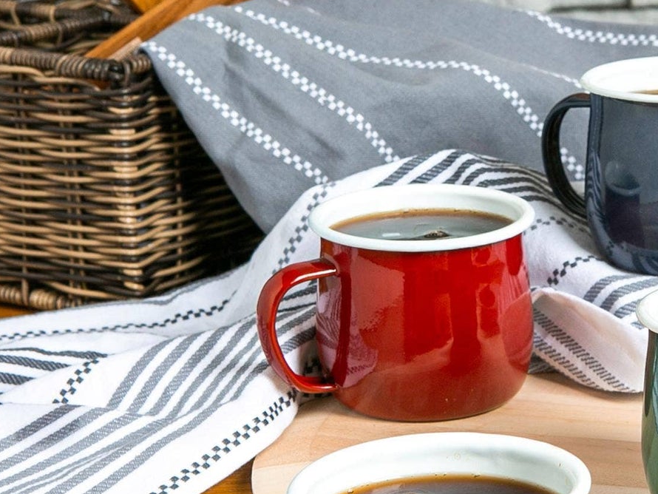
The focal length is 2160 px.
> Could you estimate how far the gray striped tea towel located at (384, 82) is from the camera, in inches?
Its depth is about 42.9 in.
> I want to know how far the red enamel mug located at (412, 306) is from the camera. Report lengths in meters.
0.890 m, roughly.
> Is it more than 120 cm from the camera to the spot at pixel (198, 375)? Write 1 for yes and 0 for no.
0
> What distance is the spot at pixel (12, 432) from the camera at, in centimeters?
It's about 90.9 cm away.
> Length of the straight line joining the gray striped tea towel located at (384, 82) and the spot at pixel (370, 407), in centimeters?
About 23.3 cm, straight-line.
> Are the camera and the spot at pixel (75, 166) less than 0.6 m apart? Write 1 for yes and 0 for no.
0
